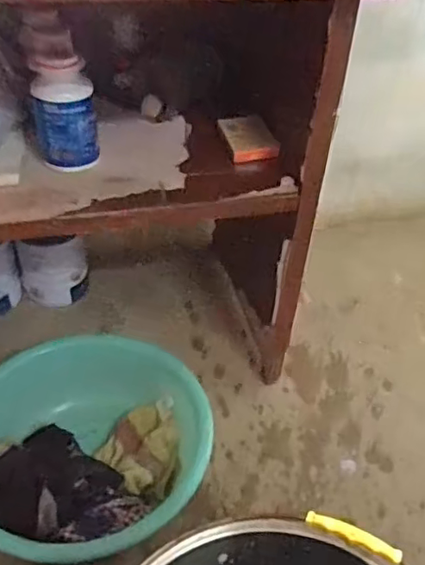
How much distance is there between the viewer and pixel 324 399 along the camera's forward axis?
1014mm

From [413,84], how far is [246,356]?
0.62 metres

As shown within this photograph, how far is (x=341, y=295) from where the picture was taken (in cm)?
119.4

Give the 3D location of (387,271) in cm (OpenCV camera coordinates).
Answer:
(38.0, -2.3, 127.7)

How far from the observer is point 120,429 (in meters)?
0.93

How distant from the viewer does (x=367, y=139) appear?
120.9 cm

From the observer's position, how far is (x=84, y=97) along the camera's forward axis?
736mm

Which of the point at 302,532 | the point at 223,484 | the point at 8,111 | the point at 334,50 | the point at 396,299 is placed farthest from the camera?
the point at 396,299

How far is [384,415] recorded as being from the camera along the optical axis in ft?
3.24

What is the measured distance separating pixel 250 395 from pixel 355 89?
2.034 feet

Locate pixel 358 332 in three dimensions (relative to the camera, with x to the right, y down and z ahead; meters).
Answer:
(0.280, 0.097, 1.125)

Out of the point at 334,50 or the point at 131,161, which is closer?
the point at 334,50

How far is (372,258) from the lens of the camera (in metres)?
1.30

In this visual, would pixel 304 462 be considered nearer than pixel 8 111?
No

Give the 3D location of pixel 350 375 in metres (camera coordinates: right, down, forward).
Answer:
(0.249, 0.169, 1.053)

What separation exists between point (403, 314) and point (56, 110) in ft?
2.53

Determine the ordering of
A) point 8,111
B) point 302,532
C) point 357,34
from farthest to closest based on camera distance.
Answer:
point 357,34, point 8,111, point 302,532

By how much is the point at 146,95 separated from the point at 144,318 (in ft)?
1.43

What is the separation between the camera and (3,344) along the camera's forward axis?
3.715ft

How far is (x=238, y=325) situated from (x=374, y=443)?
33.1 cm

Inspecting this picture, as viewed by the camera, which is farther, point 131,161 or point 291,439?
point 291,439

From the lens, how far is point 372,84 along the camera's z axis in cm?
114.3

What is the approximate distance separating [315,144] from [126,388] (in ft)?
1.56
